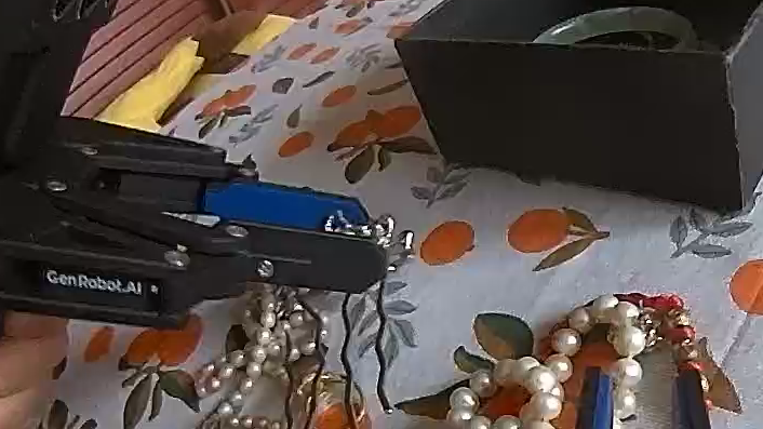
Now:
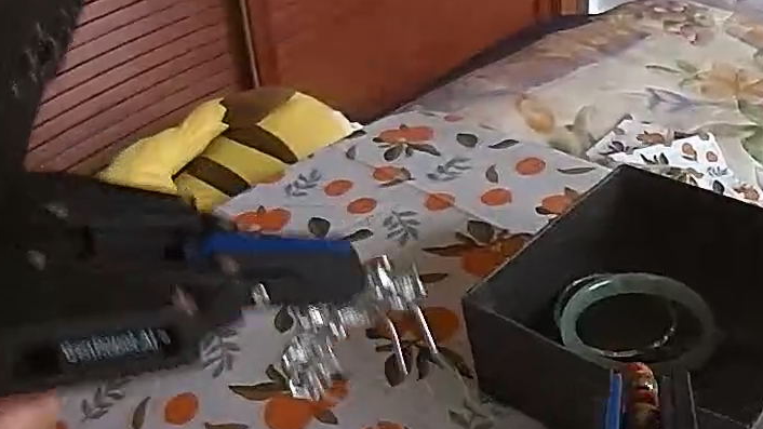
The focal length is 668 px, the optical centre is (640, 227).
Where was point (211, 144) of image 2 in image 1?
[190, 82]
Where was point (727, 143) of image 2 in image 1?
out of view
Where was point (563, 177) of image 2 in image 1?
out of view
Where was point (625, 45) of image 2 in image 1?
out of view
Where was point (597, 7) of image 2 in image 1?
out of view
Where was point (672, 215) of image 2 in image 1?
out of view
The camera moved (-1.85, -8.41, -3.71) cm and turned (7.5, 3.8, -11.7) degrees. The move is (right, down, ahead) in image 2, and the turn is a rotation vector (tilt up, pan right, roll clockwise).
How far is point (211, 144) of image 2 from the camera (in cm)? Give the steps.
Same point in image 1: (190, 82)
Lens distortion: too large to triangulate
Depth ≈ 58.9 cm
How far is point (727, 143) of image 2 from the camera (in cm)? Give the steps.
Same point in image 1: out of view, so can't triangulate
Depth ≈ 105.4 cm
